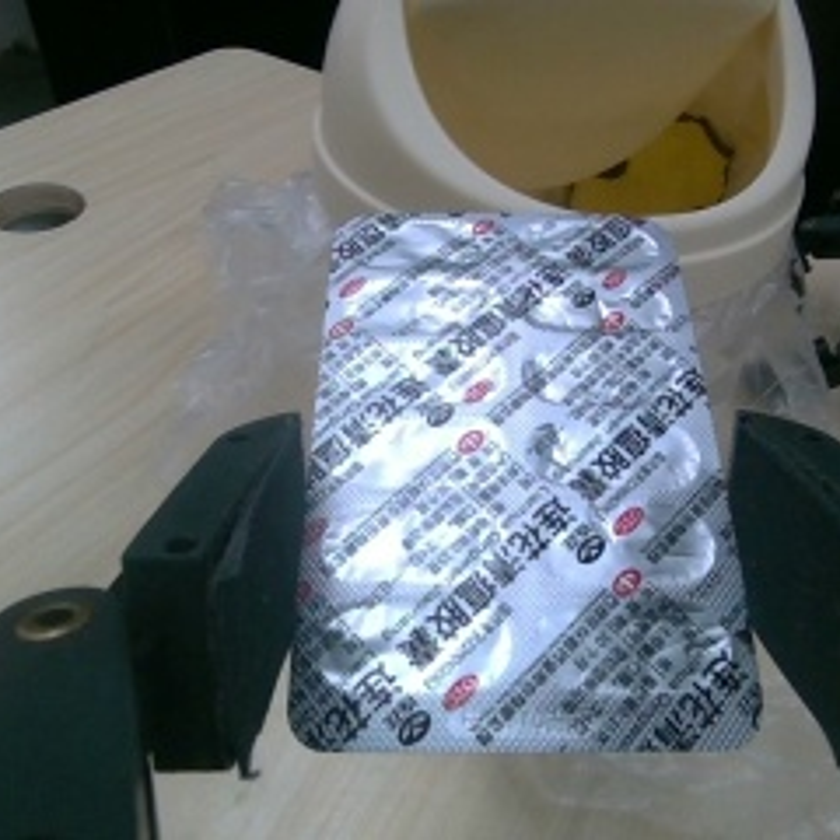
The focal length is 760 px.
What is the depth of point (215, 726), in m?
0.070
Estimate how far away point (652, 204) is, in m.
0.272
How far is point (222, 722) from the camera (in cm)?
7.1
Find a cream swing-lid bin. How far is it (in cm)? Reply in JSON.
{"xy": [544, 106], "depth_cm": 21.0}
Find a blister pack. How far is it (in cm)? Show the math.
Position in the image: (516, 474)
Edge pixels: (309, 483), (722, 483)
Size in the image = 722 − 309 = 413 px
Real size ≈ 5.4 cm
Depth = focal length × real size / size in the image = 760 × 5.4 / 413 = 9.9 cm
